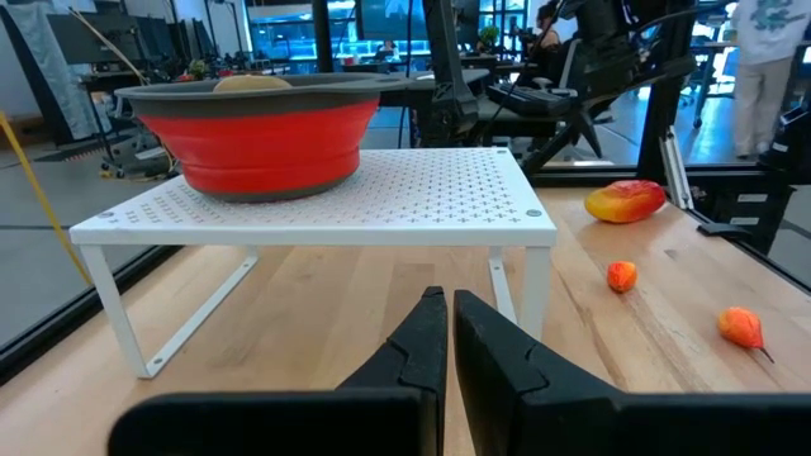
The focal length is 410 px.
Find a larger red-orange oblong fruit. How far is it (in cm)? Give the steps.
Position in the image: (624, 203)
Edge pixels: (586, 201), (664, 201)
Size in the image = 664 - 586 = 78 px
Physical size ≈ 11.1 cm
Distance = focal length × physical size / size in the image = 410 × 11.1 / 78 = 58.3 cm
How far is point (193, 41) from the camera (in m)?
4.064
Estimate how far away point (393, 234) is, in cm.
24.9
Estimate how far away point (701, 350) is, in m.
0.335
